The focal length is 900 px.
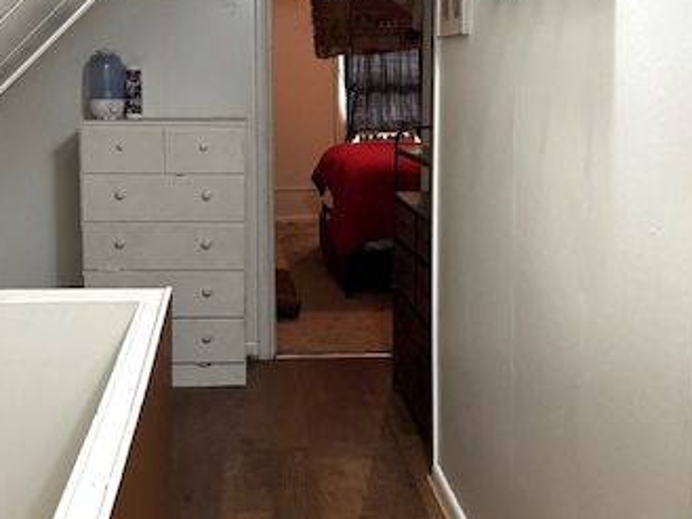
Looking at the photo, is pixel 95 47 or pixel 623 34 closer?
pixel 623 34

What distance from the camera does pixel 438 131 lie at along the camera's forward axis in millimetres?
2574

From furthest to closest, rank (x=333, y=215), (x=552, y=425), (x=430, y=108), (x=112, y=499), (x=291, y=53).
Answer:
1. (x=291, y=53)
2. (x=333, y=215)
3. (x=430, y=108)
4. (x=552, y=425)
5. (x=112, y=499)

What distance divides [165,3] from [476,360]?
2217mm

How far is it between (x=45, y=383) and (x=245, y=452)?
134 cm

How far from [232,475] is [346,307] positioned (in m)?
2.10

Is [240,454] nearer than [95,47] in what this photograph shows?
Yes

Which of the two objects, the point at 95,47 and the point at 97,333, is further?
the point at 95,47

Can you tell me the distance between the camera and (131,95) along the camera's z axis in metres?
3.71

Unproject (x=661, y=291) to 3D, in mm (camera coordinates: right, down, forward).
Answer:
(434, 42, 1296)

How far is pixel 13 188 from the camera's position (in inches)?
149

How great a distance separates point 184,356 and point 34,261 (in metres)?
0.87

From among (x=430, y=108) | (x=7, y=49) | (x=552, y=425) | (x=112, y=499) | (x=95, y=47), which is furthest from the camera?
(x=95, y=47)

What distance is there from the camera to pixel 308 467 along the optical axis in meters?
2.93

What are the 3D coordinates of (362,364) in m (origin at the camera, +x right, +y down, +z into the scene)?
(0.07, 0.46, 3.97)

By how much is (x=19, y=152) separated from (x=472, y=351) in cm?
236

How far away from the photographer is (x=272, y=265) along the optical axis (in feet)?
13.0

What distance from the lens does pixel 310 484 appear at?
282cm

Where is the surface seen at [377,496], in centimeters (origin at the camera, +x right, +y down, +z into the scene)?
(9, 71, 275)

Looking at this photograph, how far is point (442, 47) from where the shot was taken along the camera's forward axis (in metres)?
2.51

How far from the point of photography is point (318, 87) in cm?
705

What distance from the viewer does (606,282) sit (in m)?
1.47

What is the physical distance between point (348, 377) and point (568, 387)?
2194 millimetres
